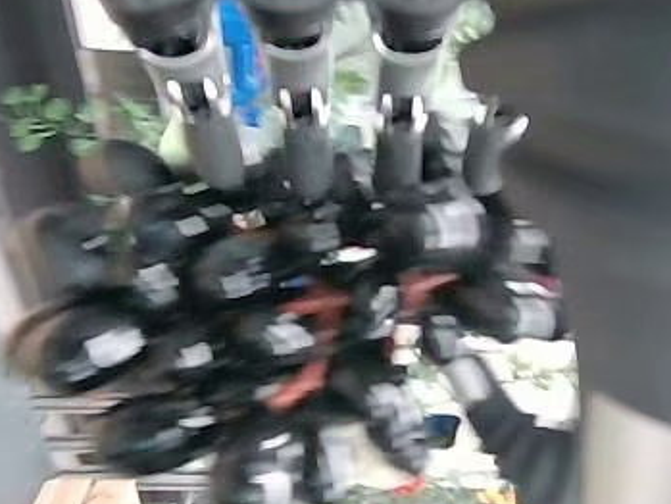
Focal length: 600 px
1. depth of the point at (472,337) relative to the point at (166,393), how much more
1.7 inches
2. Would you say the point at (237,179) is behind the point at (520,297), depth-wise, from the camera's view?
no
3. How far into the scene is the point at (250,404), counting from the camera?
6.2 inches
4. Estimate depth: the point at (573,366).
3.3 inches
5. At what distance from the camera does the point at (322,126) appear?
6.0 inches
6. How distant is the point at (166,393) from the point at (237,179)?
2.3 inches
